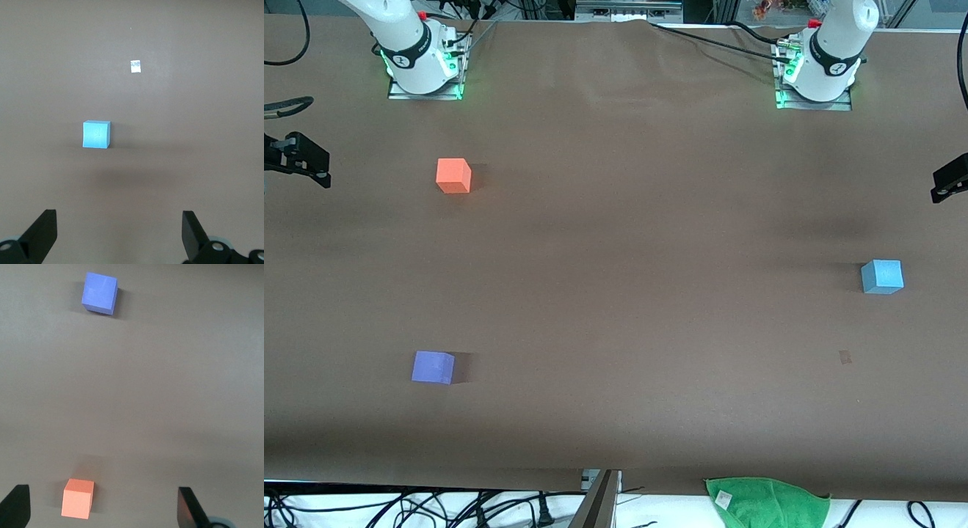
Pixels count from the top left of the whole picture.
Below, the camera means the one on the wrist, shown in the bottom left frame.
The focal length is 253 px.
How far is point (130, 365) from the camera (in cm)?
56.9
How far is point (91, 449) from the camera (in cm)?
59.8
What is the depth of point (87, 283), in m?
0.49
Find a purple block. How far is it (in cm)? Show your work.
Location: (100, 292)
Edge pixels: (83, 290), (116, 297)
Apparent span = √((116 - 83)² + (297 - 290)²) = 34 px
True span ≈ 6.6 cm
Distance = focal length × true span / apparent span = 253 × 6.6 / 34 = 49.1 cm
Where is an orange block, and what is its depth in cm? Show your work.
Location: (77, 498)
Edge pixels: (75, 517), (79, 479)
Apparent span = √((79 - 75)² + (517 - 479)²) = 38 px
True span ≈ 8.4 cm
Distance = focal length × true span / apparent span = 253 × 8.4 / 38 = 55.9 cm
